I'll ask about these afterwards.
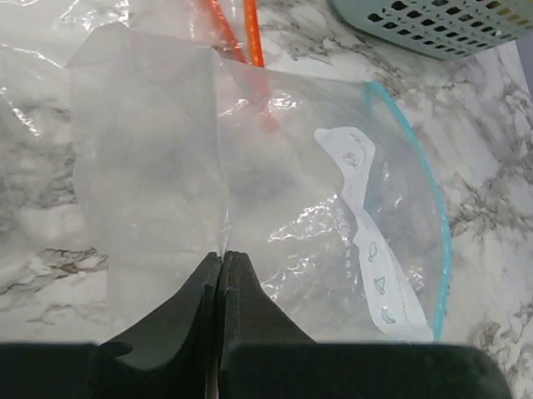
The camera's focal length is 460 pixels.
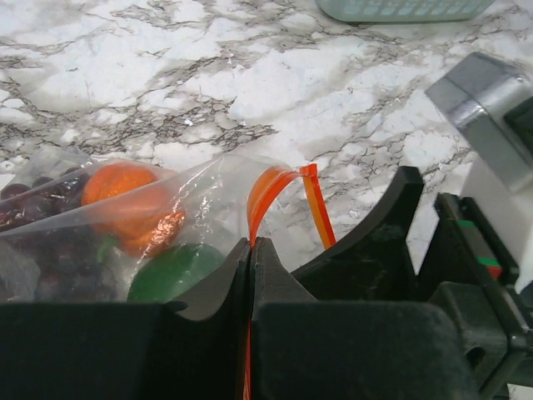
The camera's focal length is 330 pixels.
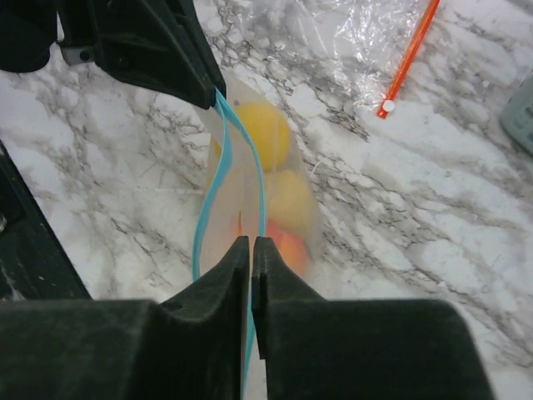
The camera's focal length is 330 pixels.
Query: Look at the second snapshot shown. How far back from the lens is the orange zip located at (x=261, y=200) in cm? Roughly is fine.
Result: Roughly 15cm from the viewpoint.
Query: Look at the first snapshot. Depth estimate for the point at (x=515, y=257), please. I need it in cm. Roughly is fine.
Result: It's roughly 55cm from the lens.
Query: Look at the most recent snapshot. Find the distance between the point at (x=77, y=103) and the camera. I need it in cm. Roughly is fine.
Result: It's 47cm away.
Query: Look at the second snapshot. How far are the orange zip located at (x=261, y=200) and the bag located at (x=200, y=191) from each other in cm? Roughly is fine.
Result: Around 15cm.
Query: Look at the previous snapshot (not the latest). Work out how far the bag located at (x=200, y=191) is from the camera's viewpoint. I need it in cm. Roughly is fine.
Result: That's 28cm.
